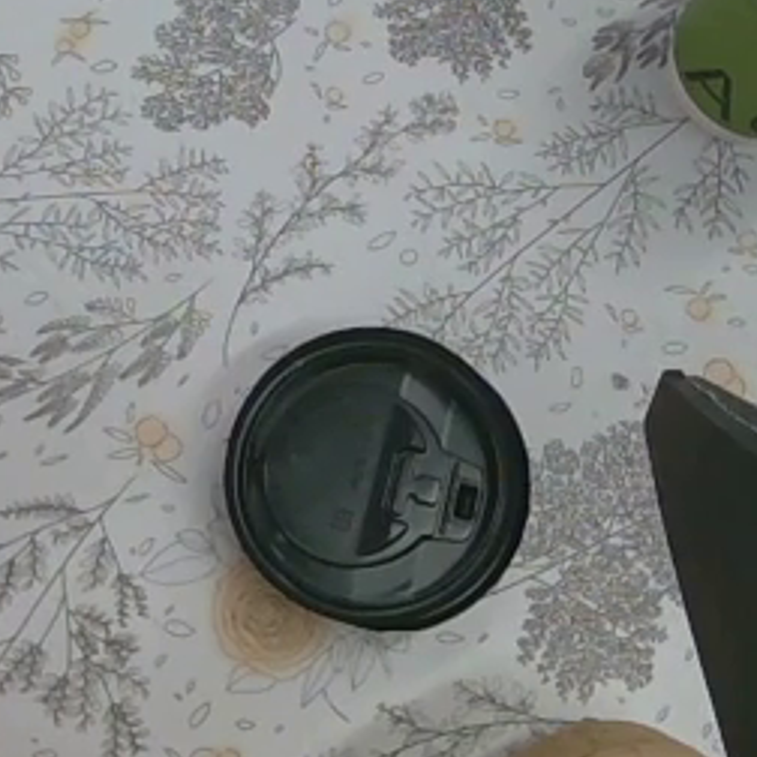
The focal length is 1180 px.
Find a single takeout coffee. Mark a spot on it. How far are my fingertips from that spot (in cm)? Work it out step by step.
Where the fingertips would meet: pixel (308, 400), depth ≈ 14.9 cm
Single takeout coffee: pixel (373, 479), depth ≈ 38.2 cm
Ahead = object depth − fingertip depth = 38.2 − 14.9 = 23.3 cm
Right of the fingertips ≈ 1.9 cm
Down from the fingertips ≈ 5.4 cm
Straight-line distance = √(ahead² + right² + down²) = √(23.3² + 1.9² + 5.4²) = 24.0 cm
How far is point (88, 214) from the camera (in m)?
0.420
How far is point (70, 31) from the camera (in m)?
0.439
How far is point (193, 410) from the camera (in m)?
0.406
